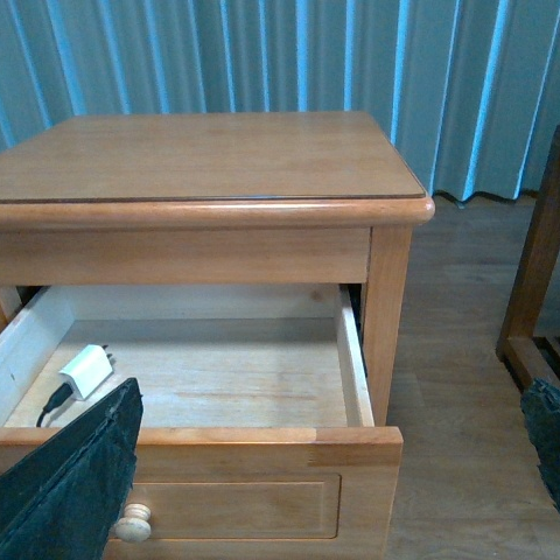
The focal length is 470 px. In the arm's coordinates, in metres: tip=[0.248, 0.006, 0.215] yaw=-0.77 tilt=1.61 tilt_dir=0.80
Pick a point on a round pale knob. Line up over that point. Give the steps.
Round pale knob: pixel (131, 530)
Where the gripper would land: below the image
Offset right in the image ≈ -0.120 m
Offset up in the image ≈ 0.118 m
Image right, in the arm's axes = (cos(yaw), sin(yaw)) = (cos(-0.77), sin(-0.77)) = (0.718, -0.696)
Image up, in the arm's axes = (-sin(yaw), cos(yaw)) = (0.696, 0.718)
Move = offset right * image right + offset up * image up = -0.120 * (0.718, -0.696) + 0.118 * (0.696, 0.718) = (-0.004, 0.168) m
Target = tip + move = (0.248, 0.006) + (-0.004, 0.168) = (0.244, 0.174) m
Length of the move = sqrt((-0.004)^2 + 0.168^2) = 0.168 m
Lined up before the move (within 0.02 m)? 0.168 >= 0.02, so no
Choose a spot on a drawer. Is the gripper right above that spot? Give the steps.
Drawer: pixel (266, 461)
Where the gripper would land: below the image
Offset right in the image ≈ -0.027 m
Offset up in the image ≈ 0.134 m
Image right, in the arm's axes = (cos(yaw), sin(yaw)) = (cos(-0.77), sin(-0.77)) = (0.718, -0.696)
Image up, in the arm's axes = (-sin(yaw), cos(yaw)) = (0.696, 0.718)
Move = offset right * image right + offset up * image up = -0.027 * (0.718, -0.696) + 0.134 * (0.696, 0.718) = (0.074, 0.115) m
Target = tip + move = (0.248, 0.006) + (0.074, 0.115) = (0.322, 0.121) m
Length of the move = sqrt(0.074^2 + 0.115^2) = 0.137 m
Lined up (within 0.02 m)? 0.137 >= 0.02, so no
